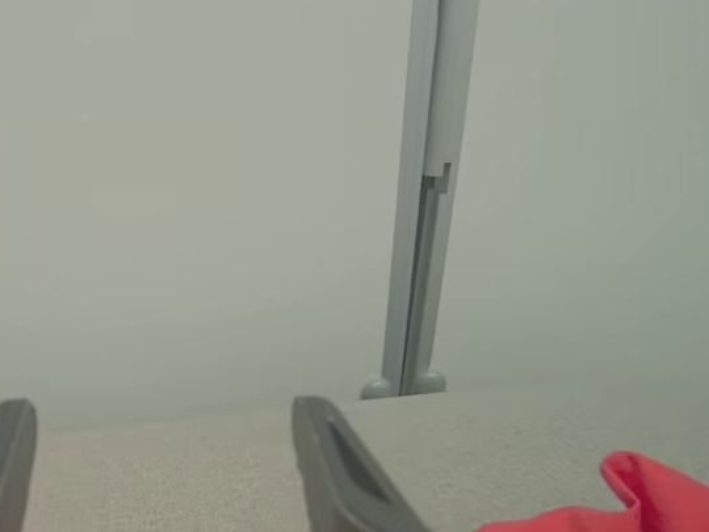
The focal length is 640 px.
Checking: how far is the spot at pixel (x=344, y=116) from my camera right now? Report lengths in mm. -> Approximately 742 mm
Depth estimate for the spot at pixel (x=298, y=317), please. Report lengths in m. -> Approximately 0.784 m
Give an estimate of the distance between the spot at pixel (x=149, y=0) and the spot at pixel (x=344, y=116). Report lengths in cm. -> Approximately 23.4 cm
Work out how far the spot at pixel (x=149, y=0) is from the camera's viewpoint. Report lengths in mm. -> Approximately 635 mm
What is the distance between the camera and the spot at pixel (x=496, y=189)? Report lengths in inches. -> Approximately 33.2 in
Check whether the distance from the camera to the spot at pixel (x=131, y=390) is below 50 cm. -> No
